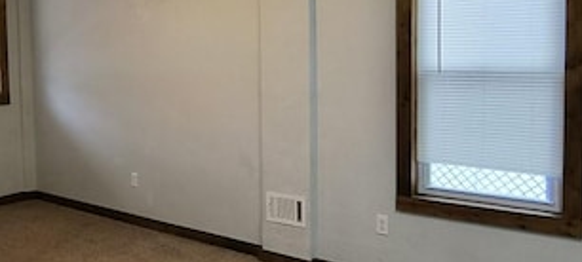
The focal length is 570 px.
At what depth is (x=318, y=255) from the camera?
3.68 meters

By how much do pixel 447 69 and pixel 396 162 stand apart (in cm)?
58

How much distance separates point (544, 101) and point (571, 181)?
39 cm

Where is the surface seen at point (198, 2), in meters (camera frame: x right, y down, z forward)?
(-0.66, -0.92, 4.00)

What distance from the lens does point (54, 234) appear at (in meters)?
4.26

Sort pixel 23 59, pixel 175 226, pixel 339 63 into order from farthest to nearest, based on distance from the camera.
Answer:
pixel 23 59 → pixel 175 226 → pixel 339 63

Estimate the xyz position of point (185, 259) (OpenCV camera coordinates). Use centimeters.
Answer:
(-71, 85, 385)

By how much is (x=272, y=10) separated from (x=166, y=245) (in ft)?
6.03

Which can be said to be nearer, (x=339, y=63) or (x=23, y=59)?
(x=339, y=63)

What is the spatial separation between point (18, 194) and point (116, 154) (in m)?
1.31

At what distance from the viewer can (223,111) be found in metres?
4.01

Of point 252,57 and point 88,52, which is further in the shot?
point 88,52

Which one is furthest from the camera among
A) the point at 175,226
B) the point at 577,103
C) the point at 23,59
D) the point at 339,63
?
the point at 23,59

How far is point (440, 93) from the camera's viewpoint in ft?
10.6

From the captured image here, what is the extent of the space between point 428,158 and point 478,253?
531mm

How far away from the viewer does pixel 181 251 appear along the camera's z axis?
400cm

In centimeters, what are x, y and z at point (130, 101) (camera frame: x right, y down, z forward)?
(-130, -24, 450)

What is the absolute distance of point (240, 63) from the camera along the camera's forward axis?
3867mm

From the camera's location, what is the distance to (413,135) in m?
3.28

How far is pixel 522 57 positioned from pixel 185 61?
2.22 metres

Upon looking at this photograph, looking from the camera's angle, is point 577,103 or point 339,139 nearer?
point 577,103

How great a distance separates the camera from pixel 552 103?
9.71ft

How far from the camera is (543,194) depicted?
3069 mm
